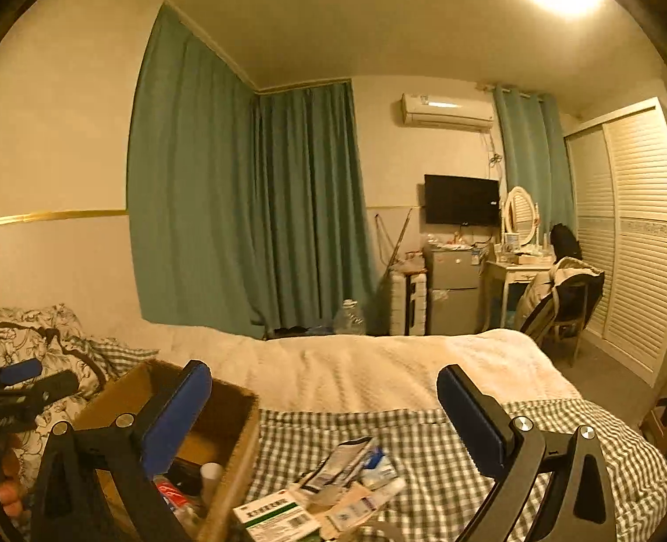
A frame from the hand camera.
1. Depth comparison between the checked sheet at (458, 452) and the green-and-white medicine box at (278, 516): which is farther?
The checked sheet.
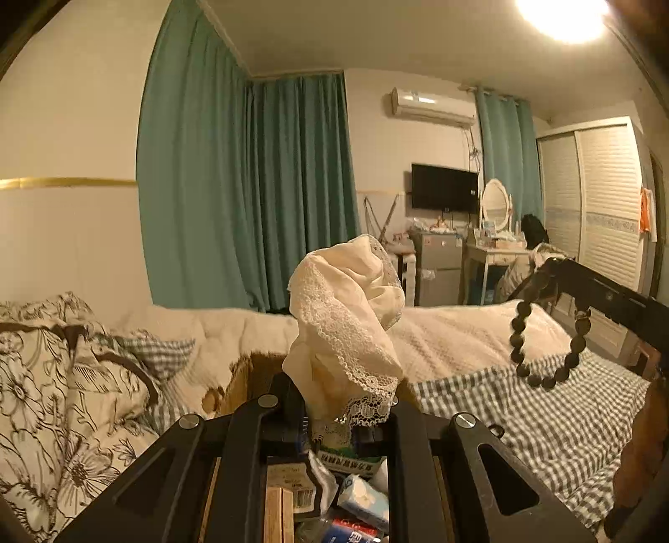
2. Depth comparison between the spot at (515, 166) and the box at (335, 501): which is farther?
The spot at (515, 166).
